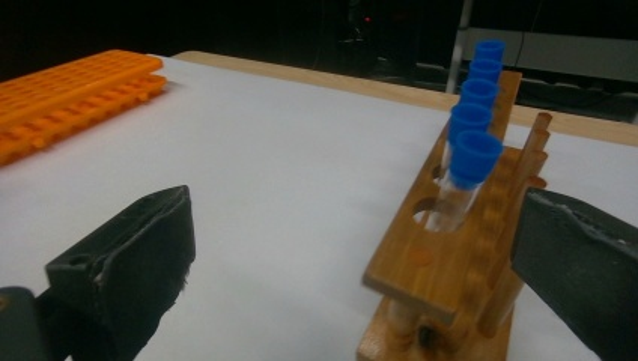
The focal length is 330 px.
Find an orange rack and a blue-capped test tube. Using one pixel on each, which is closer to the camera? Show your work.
Orange rack: at (56, 101), depth ≈ 37.5 cm
Blue-capped test tube: at (477, 146), depth ≈ 12.3 cm
Comparison: 12.3 < 37.5
Answer: blue-capped test tube
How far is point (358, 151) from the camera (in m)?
0.339
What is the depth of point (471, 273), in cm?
20.2
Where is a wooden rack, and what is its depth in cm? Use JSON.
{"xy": [449, 283], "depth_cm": 11.9}
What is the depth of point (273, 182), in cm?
30.7
